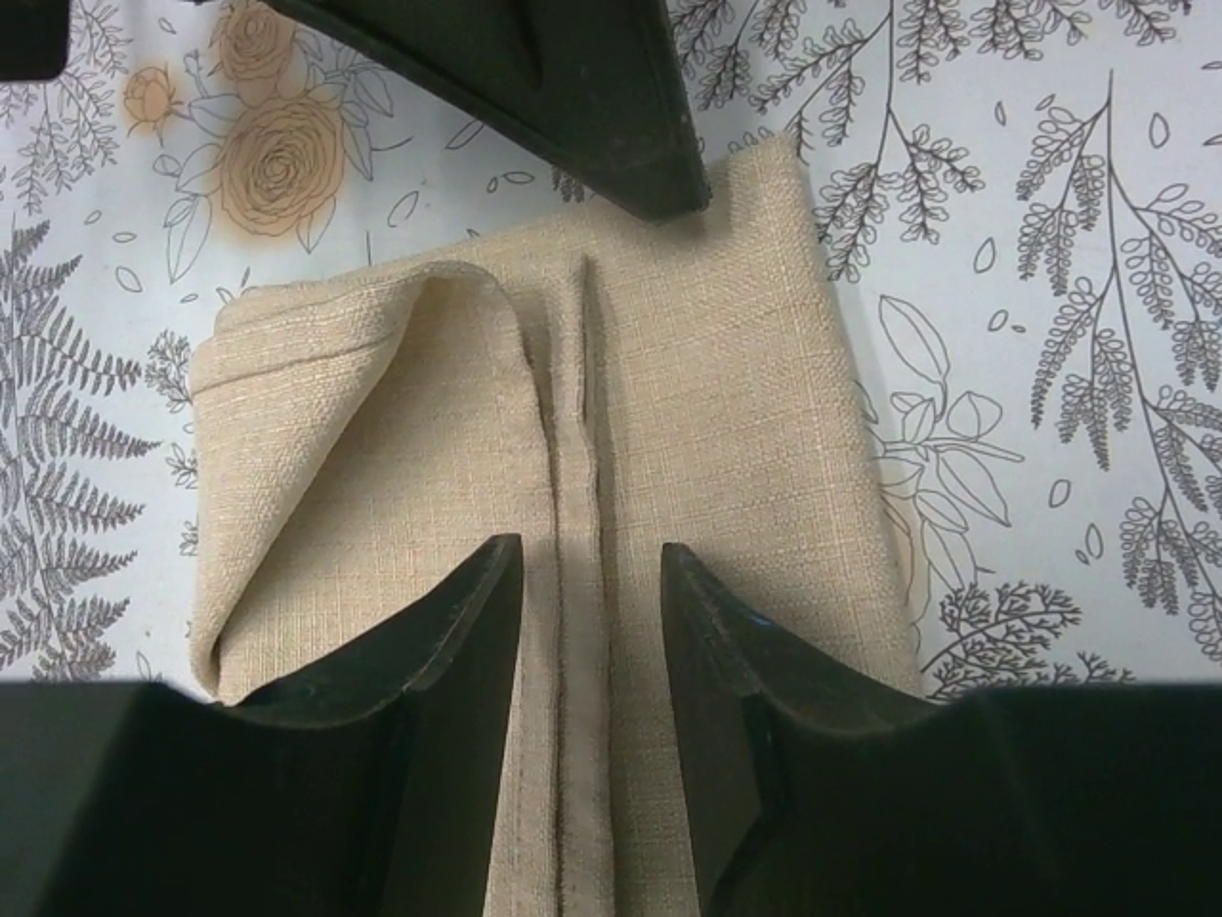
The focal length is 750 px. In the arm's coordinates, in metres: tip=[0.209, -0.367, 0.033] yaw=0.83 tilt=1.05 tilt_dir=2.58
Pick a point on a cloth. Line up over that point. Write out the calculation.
Cloth: pixel (596, 383)
Where the gripper would land: (595, 556)
Offset right in the image ≈ -0.001 m
Offset up in the image ≈ 0.036 m
Image right, in the arm's axes = (cos(yaw), sin(yaw)) = (cos(0.83), sin(0.83)) = (0.675, 0.738)
Image up, in the arm's axes = (-sin(yaw), cos(yaw)) = (-0.738, 0.675)
Move = offset right × image right + offset up × image up = -0.001 × (0.675, 0.738) + 0.036 × (-0.738, 0.675) = (-0.027, 0.024) m
New position = tip + move = (0.209, -0.367) + (-0.027, 0.024) = (0.182, -0.343) m
Distance to move = √((-0.027)² + 0.024²) = 0.036 m
Lined up to begin with (within 0.02 m)? 0.036 ≥ 0.02, so no
